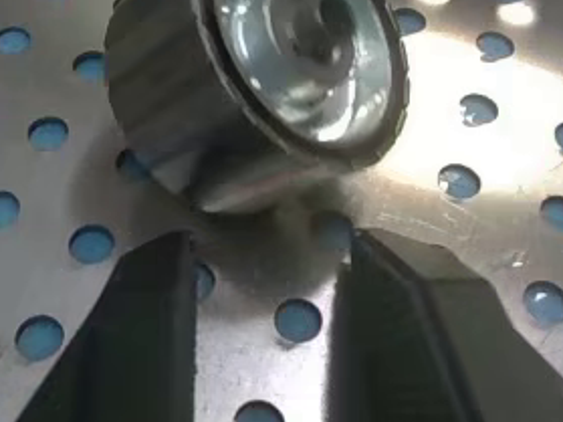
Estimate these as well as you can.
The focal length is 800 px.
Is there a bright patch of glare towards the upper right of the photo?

Yes, there is a bright patch of glare towards the upper right.

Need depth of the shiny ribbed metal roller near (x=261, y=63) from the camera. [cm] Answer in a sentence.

Its depth is about 9.7 cm.

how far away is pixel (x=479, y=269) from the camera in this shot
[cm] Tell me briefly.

About 11.7 cm.

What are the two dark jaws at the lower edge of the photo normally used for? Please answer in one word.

Gripping

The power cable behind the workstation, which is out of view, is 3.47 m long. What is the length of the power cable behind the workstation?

The power cable behind the workstation is 3.47 m long.

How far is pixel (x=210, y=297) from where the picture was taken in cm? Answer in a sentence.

I'd say 11.0 cm.

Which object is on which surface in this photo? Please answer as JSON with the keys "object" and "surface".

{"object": "shiny metal cylinder", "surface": "metal sheet with round holes"}

